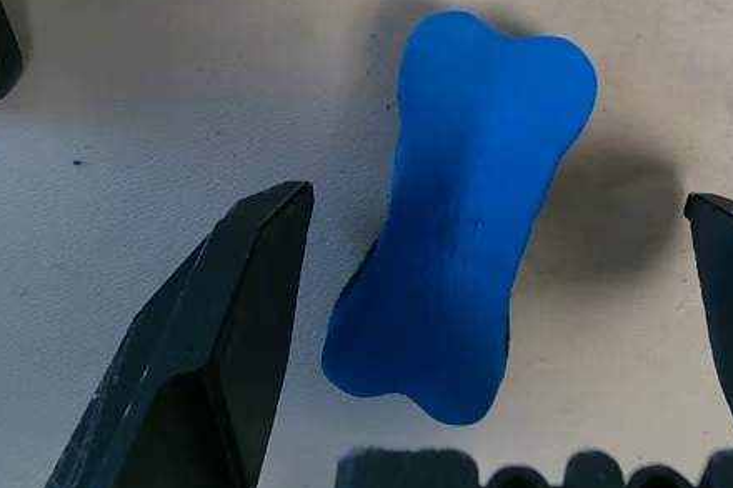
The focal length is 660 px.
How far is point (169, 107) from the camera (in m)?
0.14
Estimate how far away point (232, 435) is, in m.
0.08
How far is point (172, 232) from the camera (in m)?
0.14
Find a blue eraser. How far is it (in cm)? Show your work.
Location: (495, 107)
Edge pixels: (402, 393), (511, 38)
Apparent size = sqrt((511 - 402)^2 + (393 - 38)^2) = 371 px
Physical size: about 6.9 cm
Depth = focal length * physical size / apparent size = 660 * 6.9 / 371 = 12.3 cm
